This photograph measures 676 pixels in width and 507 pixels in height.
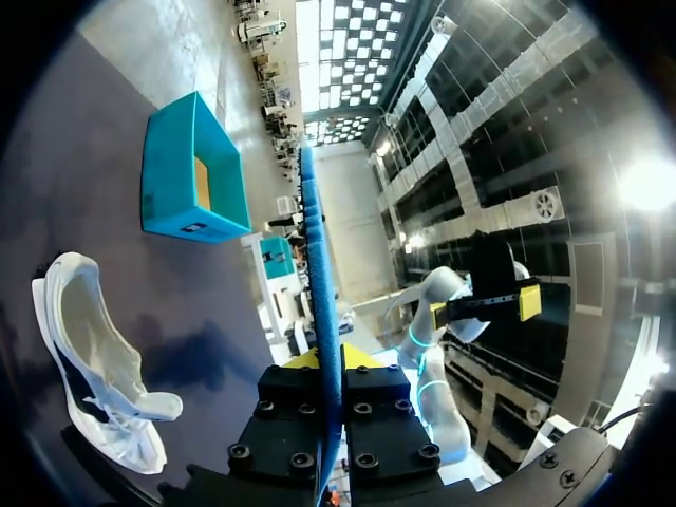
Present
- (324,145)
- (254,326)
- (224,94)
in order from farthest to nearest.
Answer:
(324,145) → (224,94) → (254,326)

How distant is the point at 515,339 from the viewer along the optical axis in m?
4.13

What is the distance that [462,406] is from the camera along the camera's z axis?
19.761 ft

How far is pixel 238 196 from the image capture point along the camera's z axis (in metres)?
0.68

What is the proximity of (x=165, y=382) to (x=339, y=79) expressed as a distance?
9791 mm

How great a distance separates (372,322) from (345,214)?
14.400 ft

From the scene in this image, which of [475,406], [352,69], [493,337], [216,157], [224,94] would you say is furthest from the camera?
[352,69]

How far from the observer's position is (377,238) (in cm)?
904.3

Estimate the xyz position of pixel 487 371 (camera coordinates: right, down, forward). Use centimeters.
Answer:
(469.9, 348.9, 510.7)

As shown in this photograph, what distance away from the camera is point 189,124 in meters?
0.31

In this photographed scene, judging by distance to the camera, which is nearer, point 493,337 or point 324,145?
point 493,337

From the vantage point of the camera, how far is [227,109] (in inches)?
128.05

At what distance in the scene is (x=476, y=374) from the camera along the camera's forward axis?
548.7 centimetres

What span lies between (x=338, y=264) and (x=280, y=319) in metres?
7.35

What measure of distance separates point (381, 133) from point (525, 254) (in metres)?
7.86

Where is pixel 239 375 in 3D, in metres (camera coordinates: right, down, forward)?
(-0.301, 0.363, 0.581)

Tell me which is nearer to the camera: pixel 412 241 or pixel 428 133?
pixel 428 133

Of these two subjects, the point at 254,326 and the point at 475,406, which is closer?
the point at 254,326

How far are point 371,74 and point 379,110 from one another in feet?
6.87

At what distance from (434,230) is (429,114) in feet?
13.51

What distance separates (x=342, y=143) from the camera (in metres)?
9.05

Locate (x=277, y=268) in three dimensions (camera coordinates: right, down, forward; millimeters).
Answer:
(-412, 70, 1533)

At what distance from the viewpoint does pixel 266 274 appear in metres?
1.51
